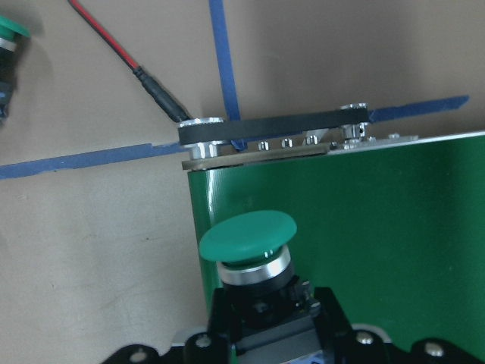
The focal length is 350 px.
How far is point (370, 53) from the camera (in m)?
0.267
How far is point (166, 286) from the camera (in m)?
0.266
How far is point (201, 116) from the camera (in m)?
0.257
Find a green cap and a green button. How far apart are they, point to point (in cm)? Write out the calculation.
Green cap: at (10, 28), depth ~ 21.3 cm
Green button: at (251, 235), depth ~ 14.2 cm
Difference in the image plane ~ 18.6 cm
Depth difference = 21.3 - 14.2 = 7.1 cm
Straight-line distance = sqrt(difference in the image plane**2 + depth difference**2) = sqrt(18.6**2 + 7.1**2) = 19.9 cm
